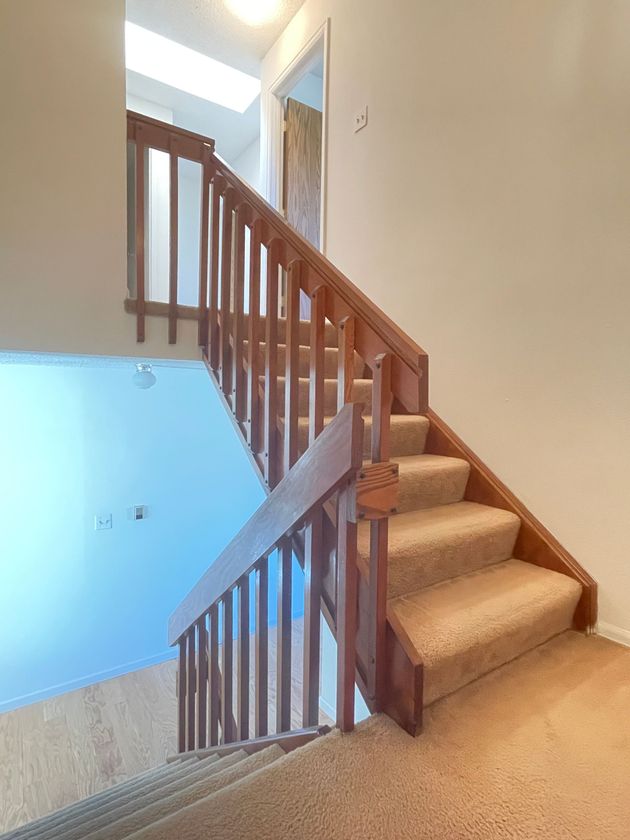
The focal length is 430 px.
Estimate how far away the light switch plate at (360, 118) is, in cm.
257.6
